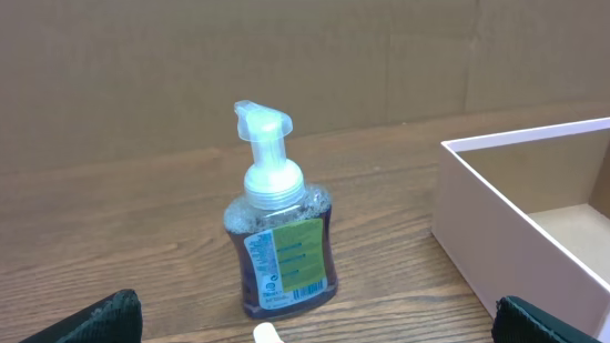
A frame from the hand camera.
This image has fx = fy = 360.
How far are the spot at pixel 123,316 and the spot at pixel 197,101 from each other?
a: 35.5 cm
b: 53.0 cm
b: 53.0 cm
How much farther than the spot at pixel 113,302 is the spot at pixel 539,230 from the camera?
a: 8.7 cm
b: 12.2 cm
b: 12.2 cm
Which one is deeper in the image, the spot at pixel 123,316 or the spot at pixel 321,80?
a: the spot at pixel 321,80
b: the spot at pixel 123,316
a: the spot at pixel 321,80
